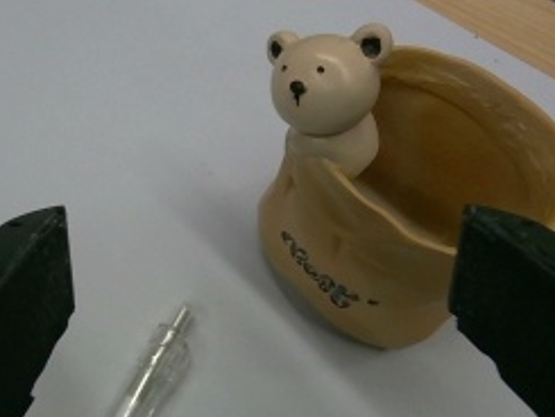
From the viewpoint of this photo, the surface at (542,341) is 0.08 m away.
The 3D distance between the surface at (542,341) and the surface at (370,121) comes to 0.07 m.
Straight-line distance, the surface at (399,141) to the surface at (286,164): 0.05 m.
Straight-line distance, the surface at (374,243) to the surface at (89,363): 0.11 m.
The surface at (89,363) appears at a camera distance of 0.17 m.
